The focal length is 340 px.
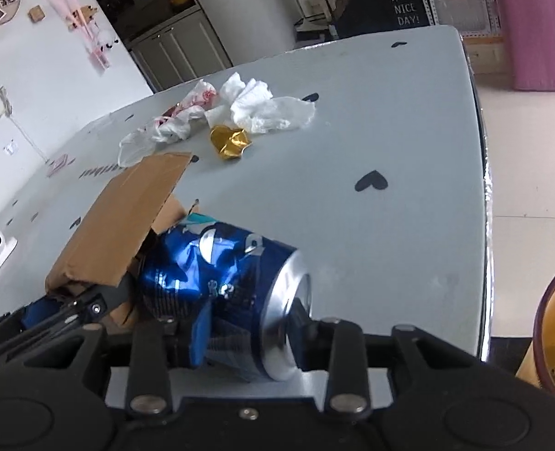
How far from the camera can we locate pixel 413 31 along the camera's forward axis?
48.4 cm

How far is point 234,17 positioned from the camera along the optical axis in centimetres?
203.6

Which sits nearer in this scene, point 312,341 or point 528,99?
point 312,341

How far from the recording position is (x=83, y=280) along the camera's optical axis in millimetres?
174

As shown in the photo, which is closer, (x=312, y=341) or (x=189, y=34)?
(x=312, y=341)

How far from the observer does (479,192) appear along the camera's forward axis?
0.694 ft

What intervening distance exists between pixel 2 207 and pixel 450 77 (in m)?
1.259

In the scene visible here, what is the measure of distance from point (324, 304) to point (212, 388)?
3.27 inches

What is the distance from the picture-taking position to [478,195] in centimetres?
20.9

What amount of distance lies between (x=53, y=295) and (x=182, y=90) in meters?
0.677

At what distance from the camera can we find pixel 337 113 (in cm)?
37.1

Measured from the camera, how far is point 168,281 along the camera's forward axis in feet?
0.475

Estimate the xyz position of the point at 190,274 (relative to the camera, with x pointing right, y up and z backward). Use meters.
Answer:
(-0.037, -0.021, -0.142)

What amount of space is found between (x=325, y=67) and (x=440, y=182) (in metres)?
0.345

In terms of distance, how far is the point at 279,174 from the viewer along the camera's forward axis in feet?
1.076

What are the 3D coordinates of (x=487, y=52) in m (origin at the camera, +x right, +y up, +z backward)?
(1.251, 0.991, -1.529)

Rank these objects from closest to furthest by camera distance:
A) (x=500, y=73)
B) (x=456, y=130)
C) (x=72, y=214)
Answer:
1. (x=456, y=130)
2. (x=72, y=214)
3. (x=500, y=73)

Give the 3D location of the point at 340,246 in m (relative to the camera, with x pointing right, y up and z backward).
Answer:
(0.043, -0.014, -0.232)

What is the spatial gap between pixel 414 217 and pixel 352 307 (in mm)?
78

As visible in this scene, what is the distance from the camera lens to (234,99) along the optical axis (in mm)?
443

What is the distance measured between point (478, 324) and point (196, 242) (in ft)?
0.489

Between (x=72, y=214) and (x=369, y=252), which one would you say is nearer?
(x=369, y=252)

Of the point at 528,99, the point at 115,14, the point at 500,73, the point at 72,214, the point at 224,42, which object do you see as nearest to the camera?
the point at 72,214
